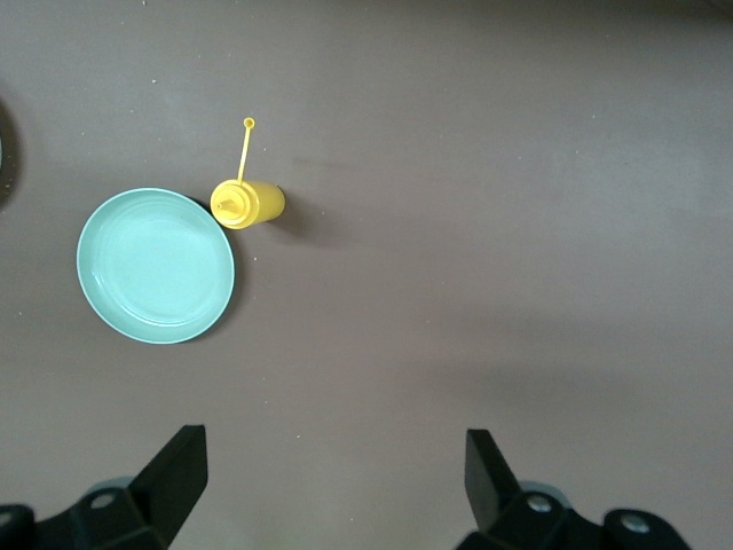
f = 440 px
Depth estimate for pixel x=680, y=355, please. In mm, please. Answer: 600 mm
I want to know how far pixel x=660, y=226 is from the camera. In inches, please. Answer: 22.5 in
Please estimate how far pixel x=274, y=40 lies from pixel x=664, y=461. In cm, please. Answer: 77.3 cm
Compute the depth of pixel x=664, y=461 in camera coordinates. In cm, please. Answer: 62.7 cm
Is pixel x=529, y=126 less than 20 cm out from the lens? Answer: no
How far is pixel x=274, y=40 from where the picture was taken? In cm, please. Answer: 53.1 cm
